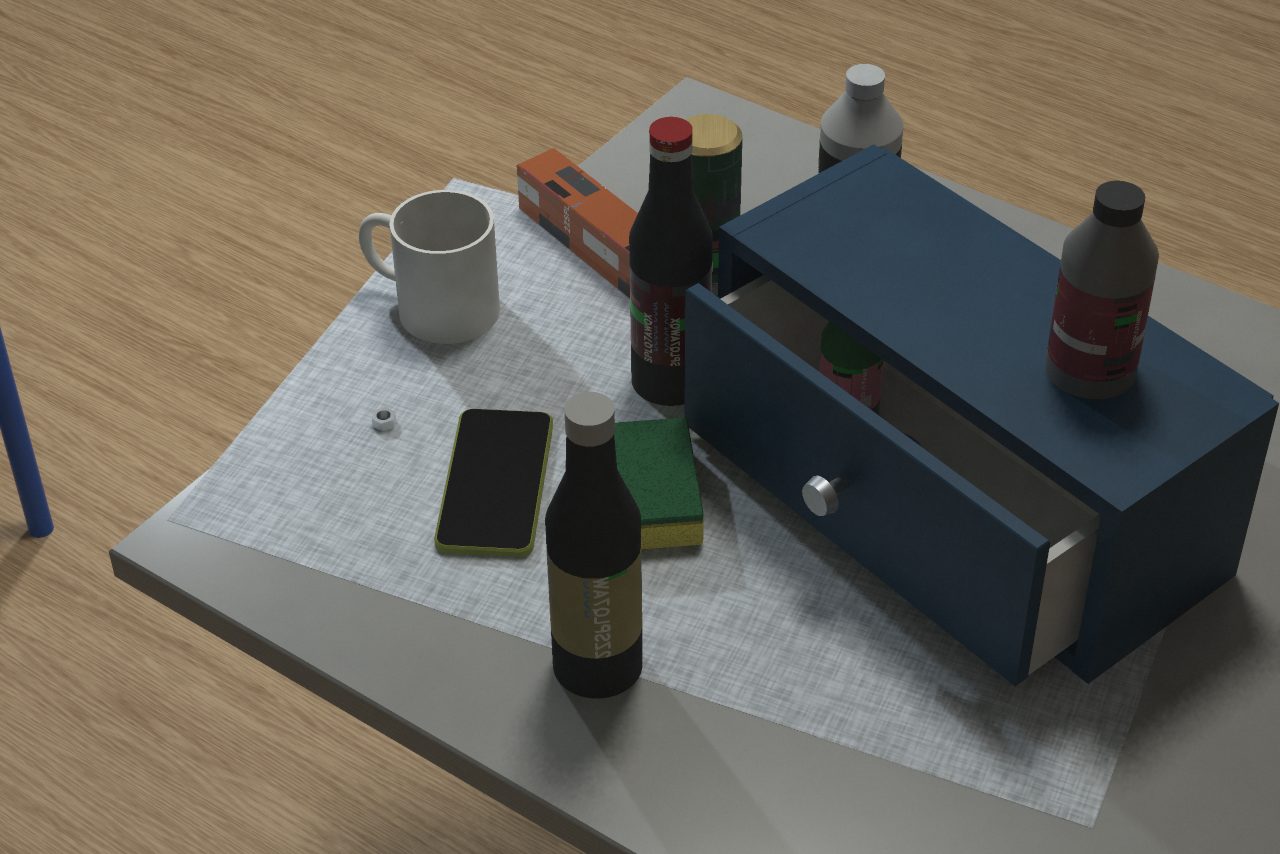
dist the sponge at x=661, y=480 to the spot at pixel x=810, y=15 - 6 feet.
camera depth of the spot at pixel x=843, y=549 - 5 feet.
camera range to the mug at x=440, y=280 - 6 feet.
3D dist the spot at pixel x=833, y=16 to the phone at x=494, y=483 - 6 feet.
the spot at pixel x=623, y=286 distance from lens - 6 feet.
